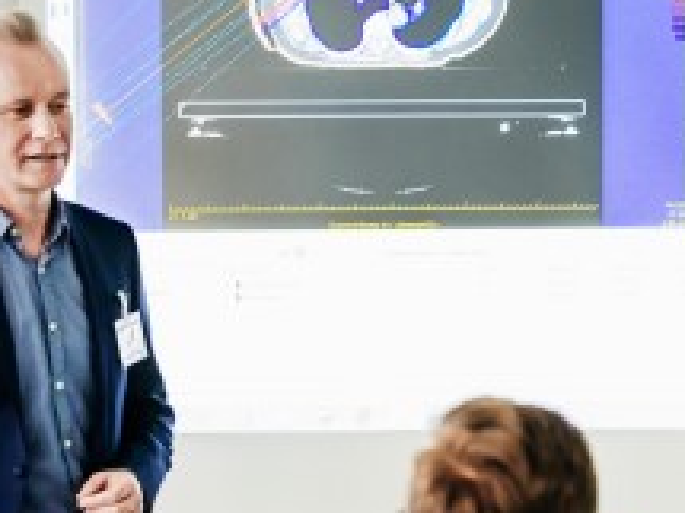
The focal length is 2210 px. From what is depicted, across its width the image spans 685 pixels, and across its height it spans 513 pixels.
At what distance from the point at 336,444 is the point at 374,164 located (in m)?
0.53

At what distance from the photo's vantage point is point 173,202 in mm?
4128

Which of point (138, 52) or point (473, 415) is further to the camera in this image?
point (138, 52)

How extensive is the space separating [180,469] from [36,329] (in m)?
1.25

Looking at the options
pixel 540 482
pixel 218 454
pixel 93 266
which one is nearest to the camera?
pixel 540 482

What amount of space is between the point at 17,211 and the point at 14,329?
0.16 meters

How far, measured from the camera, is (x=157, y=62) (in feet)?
13.5

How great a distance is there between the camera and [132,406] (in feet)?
9.77

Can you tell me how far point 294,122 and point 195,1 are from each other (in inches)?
11.5

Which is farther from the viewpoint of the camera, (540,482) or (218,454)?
(218,454)

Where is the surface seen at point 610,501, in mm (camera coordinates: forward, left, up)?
(4234, -501, -462)

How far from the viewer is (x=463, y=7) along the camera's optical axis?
422cm

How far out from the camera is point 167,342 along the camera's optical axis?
4123 mm

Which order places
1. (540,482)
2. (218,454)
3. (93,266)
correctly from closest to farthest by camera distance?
1. (540,482)
2. (93,266)
3. (218,454)

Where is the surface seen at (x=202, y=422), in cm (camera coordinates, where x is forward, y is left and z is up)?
(412, 26, -31)

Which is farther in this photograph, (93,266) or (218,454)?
(218,454)

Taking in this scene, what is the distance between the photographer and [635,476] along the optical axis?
4224 mm

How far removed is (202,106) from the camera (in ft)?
13.6

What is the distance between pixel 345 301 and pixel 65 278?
1300 mm

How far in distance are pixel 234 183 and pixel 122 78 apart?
29 centimetres

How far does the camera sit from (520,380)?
13.8 ft

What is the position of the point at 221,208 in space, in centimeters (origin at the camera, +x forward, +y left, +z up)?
(414, 23, 9)

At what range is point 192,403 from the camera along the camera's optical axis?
412 cm
